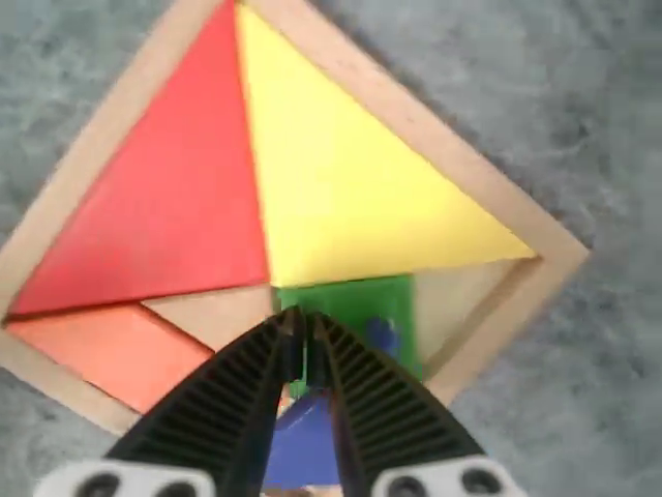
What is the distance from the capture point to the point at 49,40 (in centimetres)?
11.8

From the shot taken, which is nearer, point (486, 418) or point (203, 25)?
point (203, 25)

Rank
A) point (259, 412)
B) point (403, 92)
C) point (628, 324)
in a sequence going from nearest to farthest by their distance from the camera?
point (259, 412), point (403, 92), point (628, 324)

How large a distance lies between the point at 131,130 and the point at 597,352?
14.3cm

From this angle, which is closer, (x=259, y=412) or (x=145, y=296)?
(x=259, y=412)

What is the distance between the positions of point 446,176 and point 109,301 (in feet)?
0.30

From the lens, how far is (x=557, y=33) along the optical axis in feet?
0.39

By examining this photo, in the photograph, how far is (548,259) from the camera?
125 millimetres

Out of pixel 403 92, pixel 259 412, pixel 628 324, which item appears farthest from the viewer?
pixel 628 324

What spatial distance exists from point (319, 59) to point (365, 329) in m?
0.07

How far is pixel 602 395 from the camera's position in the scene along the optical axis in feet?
0.47

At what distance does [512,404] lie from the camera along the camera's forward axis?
14.4 centimetres

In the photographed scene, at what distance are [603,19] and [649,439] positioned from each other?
126 mm

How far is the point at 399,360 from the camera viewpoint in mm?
129

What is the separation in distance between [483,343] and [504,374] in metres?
0.02

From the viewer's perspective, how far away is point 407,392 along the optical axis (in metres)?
0.09

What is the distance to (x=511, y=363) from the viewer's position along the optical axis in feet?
0.46

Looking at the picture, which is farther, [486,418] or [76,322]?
[486,418]

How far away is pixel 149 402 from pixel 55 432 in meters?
0.04

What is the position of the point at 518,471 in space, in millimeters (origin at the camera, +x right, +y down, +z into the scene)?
(61, 73, 150)

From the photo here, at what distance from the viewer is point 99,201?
0.12 m

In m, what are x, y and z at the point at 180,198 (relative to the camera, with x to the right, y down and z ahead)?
(-0.036, -0.011, 0.117)

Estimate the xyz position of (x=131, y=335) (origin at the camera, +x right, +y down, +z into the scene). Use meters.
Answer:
(-0.051, 0.025, 0.124)
